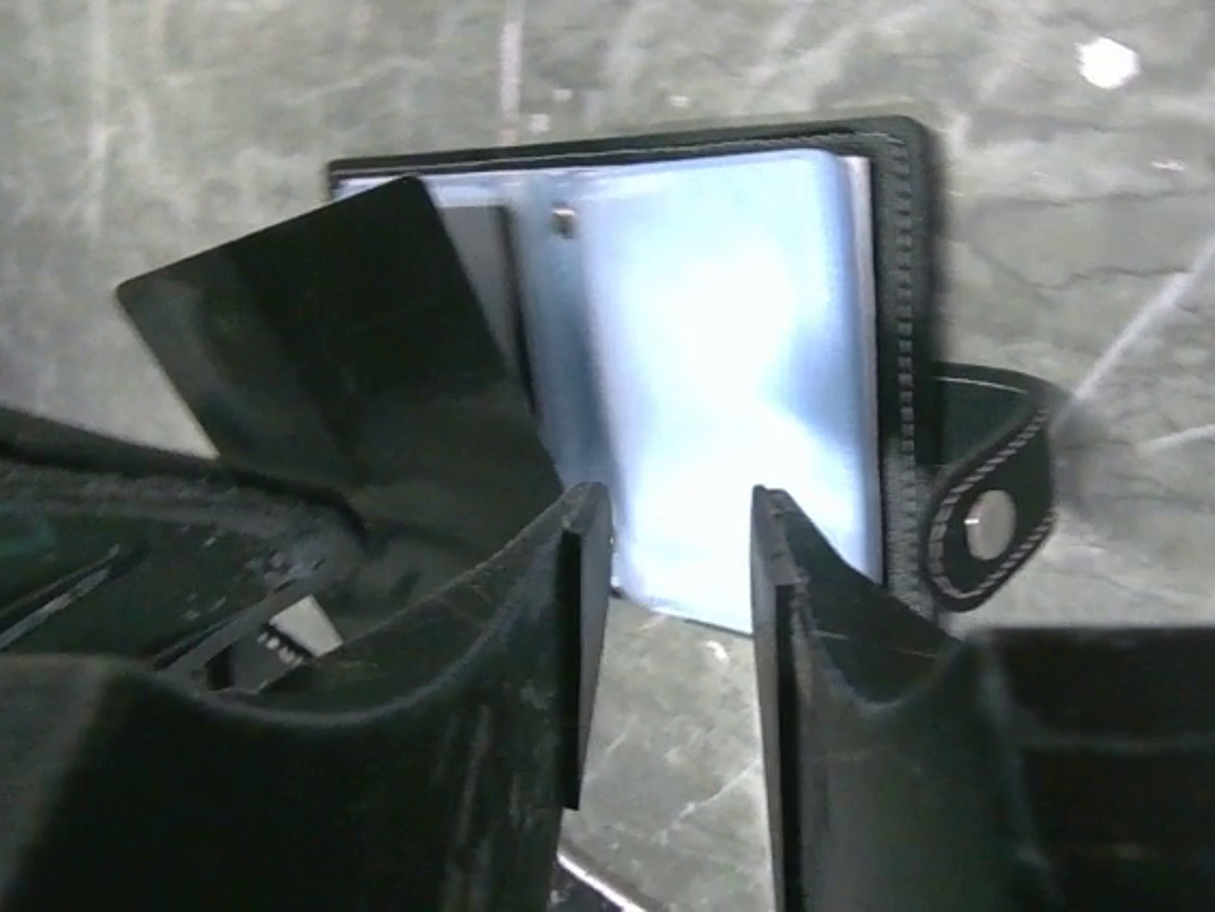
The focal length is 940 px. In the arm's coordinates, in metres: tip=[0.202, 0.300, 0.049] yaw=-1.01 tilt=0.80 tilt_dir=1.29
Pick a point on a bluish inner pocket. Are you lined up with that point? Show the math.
Bluish inner pocket: at (734, 353)
Spot straight below the gripper: (782, 449)
Gap right in the picture ~ -0.010 m
Gap up in the picture ~ 0.017 m
Picture right, in the arm's axes = (cos(yaw), sin(yaw)) = (cos(-1.01), sin(-1.01)) = (0.532, -0.847)
Picture up, in the arm's axes = (-sin(yaw), cos(yaw)) = (0.847, 0.532)
Move = gap right * picture right + gap up * picture up = -0.010 * (0.532, -0.847) + 0.017 * (0.847, 0.532) = (0.009, 0.018) m
Goal = tip + move = (0.202, 0.300) + (0.009, 0.018) = (0.211, 0.318) m
Distance to move = sqrt(0.009**2 + 0.018**2) = 0.02012 m
Lined up (within 0.02 m)? 0.02012 >= 0.02, so no
